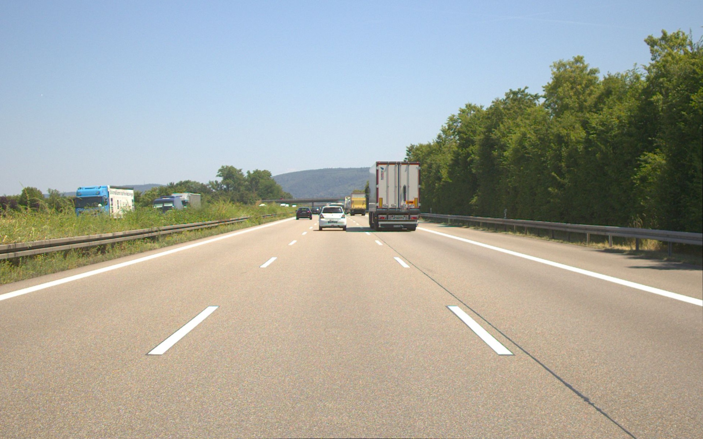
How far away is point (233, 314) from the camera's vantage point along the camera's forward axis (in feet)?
57.2

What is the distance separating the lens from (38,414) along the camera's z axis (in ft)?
30.0

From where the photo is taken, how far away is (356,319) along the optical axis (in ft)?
54.9

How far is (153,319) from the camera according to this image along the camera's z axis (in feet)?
54.5

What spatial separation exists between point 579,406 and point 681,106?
33.1 m

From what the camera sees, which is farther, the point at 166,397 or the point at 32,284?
the point at 32,284

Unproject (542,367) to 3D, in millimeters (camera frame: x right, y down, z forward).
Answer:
(1813, 1422, 11784)

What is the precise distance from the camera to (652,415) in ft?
30.0

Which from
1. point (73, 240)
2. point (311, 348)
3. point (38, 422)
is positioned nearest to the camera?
point (38, 422)

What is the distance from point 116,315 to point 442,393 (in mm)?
8132

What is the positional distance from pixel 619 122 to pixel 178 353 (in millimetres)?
42661

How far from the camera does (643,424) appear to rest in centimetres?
871

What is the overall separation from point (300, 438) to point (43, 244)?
66.0 feet

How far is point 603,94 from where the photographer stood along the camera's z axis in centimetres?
6866

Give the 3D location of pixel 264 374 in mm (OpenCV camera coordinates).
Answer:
(-761, 1425, 11271)

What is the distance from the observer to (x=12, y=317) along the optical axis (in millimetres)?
16937

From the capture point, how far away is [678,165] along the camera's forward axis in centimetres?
4054

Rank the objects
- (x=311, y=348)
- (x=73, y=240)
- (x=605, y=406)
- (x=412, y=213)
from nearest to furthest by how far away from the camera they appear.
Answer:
1. (x=605, y=406)
2. (x=311, y=348)
3. (x=73, y=240)
4. (x=412, y=213)

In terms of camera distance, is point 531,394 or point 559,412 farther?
point 531,394

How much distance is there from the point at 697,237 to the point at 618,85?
27377 millimetres

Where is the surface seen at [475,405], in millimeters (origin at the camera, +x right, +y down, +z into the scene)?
(970, 1449, 9617)

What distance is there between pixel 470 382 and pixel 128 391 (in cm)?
287

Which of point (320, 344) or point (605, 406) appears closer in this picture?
point (605, 406)
